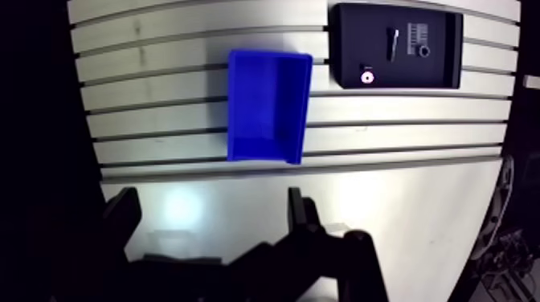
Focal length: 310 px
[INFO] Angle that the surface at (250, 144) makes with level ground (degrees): 69
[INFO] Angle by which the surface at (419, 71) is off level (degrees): 3
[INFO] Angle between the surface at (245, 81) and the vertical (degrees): 88
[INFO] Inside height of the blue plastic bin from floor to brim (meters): 0.072
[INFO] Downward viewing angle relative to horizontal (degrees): 68
